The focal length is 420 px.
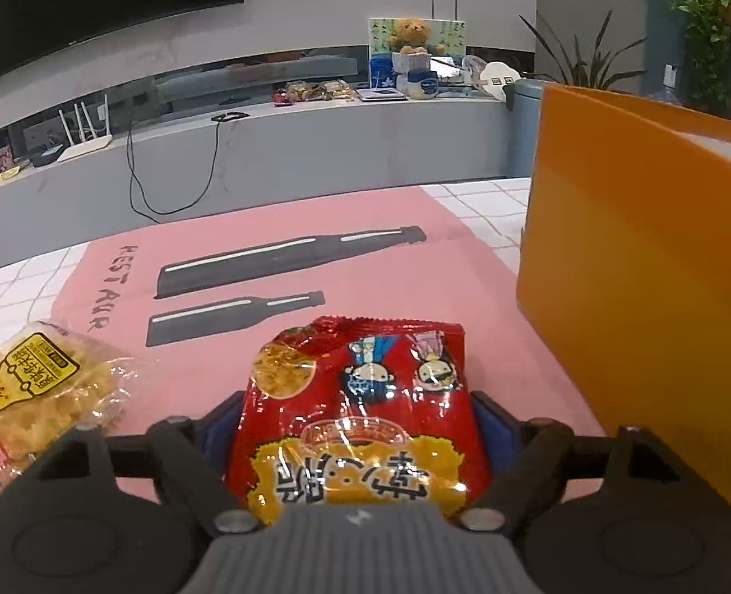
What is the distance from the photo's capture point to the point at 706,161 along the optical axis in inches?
3.18

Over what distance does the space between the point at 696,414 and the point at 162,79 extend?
1601mm

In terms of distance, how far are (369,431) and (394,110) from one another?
1.296 metres

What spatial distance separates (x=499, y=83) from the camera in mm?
1298

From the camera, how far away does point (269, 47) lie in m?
1.249

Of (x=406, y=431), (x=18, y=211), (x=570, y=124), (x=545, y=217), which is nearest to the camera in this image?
(x=406, y=431)

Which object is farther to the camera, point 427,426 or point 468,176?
point 468,176

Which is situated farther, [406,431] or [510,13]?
[510,13]

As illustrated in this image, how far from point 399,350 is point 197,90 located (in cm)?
150.4

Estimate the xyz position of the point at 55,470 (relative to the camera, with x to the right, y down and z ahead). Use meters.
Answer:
(-0.063, 0.035, 0.062)

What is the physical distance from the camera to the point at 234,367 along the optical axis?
178 mm

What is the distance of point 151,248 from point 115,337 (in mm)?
100

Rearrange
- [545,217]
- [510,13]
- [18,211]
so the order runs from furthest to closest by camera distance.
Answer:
[510,13]
[18,211]
[545,217]

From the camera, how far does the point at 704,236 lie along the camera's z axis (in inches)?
3.41

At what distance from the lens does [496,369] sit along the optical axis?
6.68 inches

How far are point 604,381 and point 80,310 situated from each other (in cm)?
28.0

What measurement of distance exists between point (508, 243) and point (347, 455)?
196 millimetres

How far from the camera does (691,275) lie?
0.094 meters

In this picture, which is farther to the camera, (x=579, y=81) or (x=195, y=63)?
(x=579, y=81)

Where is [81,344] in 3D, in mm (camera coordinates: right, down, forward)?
(-131, 22, 160)

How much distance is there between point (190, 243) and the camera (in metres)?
0.277

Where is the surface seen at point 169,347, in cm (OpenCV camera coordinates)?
(-9.6, 2.5, 18.9)

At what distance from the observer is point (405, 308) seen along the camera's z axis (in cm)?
20.6
